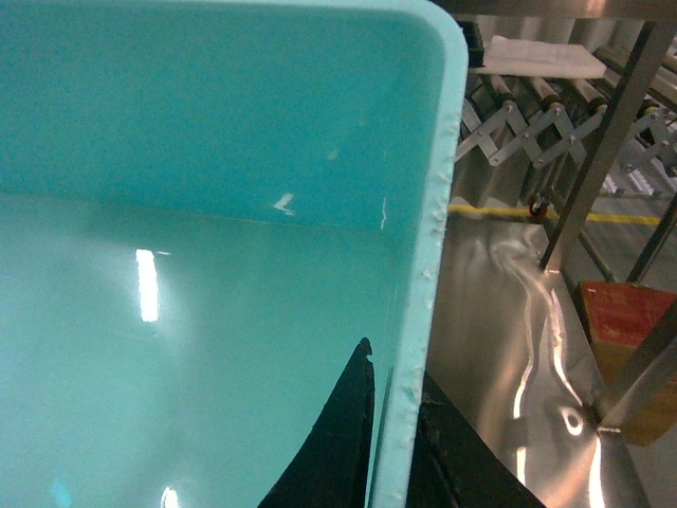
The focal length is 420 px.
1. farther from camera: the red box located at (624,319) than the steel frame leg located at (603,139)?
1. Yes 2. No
1
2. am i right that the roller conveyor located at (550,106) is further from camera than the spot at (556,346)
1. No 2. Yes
2
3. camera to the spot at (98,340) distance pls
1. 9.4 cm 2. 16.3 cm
2
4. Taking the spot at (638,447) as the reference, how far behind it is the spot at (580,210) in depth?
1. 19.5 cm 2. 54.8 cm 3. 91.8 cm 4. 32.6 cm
1
